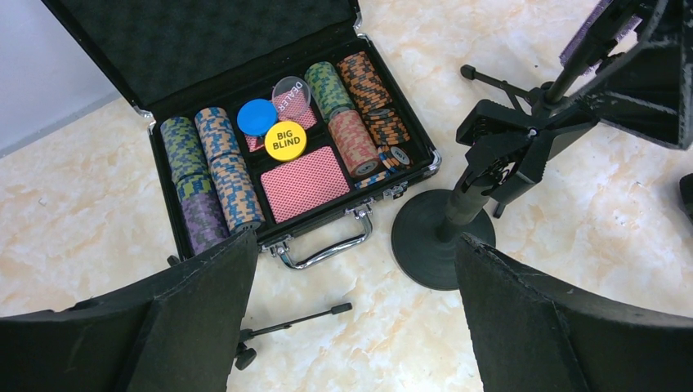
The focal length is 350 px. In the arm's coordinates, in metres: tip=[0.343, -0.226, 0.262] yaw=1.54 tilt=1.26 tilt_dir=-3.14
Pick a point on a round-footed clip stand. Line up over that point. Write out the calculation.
Round-footed clip stand: at (424, 253)
Going straight down, the gripper lands at: (377, 300)
Error right in the image ≈ 0.051 m
Error up in the image ≈ 0.045 m
Image right, in the arm's axes = (cos(yaw), sin(yaw)) = (cos(1.54), sin(1.54)) = (0.031, 1.000)
Image up, in the arm's axes = (-sin(yaw), cos(yaw)) = (-1.000, 0.031)
Move = error right · image right + error up · image up = 0.051 · (0.031, 1.000) + 0.045 · (-1.000, 0.031) = (-0.043, 0.052) m
Goal = tip + move = (0.343, -0.226) + (-0.043, 0.052) = (0.300, -0.174) m
Length of the move = √((-0.043)² + 0.052²) = 0.067 m
Lined up already (within 0.02 m)? 0.067 ≥ 0.02, so no
